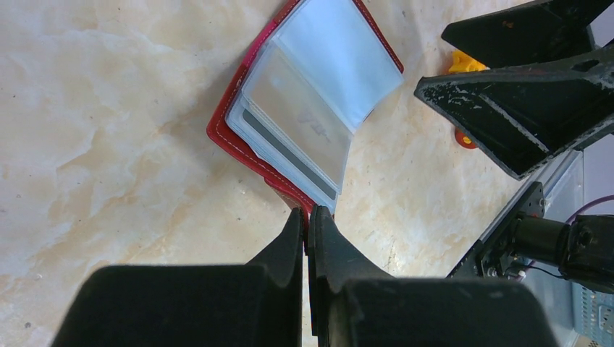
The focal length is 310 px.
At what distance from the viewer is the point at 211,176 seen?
0.649ft

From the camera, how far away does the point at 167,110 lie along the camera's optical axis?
0.178 meters

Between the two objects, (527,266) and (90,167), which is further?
(527,266)

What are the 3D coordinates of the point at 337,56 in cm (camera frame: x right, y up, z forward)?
(1.7, 8.2, 21.9)

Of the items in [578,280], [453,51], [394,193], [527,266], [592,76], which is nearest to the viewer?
[592,76]

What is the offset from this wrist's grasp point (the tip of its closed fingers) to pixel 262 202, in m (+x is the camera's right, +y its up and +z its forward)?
(-0.035, -0.001, 0.073)

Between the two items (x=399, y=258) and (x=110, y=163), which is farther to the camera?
(x=399, y=258)

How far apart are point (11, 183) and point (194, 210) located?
3.37 inches

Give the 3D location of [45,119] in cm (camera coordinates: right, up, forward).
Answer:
(-12.7, 2.6, 14.7)

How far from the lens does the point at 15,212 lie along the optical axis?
0.146 meters

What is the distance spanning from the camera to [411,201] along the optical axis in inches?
12.73

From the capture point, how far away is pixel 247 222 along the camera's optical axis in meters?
0.217

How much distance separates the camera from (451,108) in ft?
0.618

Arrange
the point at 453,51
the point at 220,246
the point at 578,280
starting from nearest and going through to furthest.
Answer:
the point at 220,246, the point at 453,51, the point at 578,280

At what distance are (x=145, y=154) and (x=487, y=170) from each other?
0.401 m

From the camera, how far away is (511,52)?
237 mm

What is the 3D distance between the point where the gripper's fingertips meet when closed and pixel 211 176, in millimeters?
82

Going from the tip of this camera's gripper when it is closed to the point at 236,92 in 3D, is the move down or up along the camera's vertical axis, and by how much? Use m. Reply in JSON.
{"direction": "up", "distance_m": 0.065}

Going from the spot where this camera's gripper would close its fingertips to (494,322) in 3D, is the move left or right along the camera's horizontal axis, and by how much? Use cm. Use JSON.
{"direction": "right", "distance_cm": 1.8}

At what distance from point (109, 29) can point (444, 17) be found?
0.970 ft

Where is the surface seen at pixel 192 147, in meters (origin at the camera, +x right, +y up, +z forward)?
(-0.072, 0.016, 0.189)

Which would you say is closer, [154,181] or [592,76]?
[592,76]

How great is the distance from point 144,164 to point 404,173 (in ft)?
0.752

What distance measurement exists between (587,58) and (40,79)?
25.3 centimetres

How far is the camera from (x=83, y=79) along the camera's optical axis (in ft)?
0.504

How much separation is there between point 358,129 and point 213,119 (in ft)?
0.420

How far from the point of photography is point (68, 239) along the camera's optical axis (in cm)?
15.9
